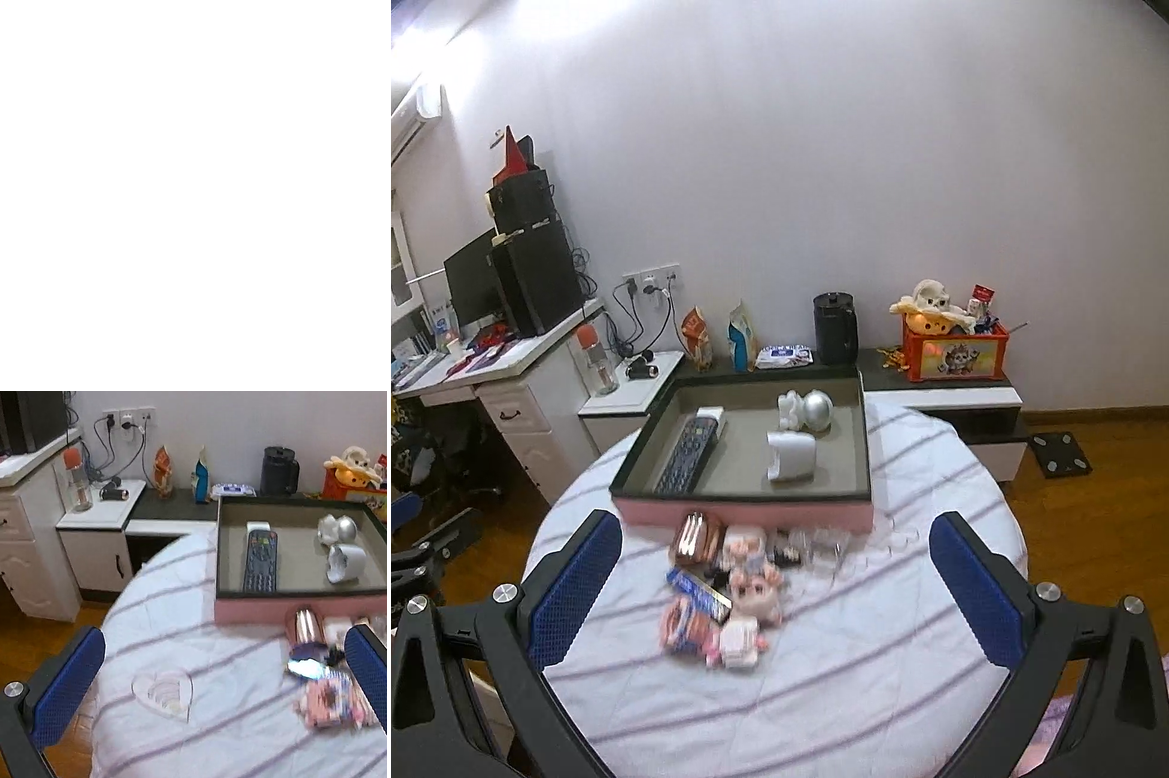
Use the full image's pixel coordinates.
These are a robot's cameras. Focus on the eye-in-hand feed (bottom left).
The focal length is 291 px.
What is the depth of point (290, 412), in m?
1.124
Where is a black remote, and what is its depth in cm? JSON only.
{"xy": [260, 561], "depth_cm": 40.7}
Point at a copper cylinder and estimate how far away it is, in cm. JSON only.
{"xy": [305, 627], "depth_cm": 30.7}
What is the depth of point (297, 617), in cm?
32.3
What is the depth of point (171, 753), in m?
0.218
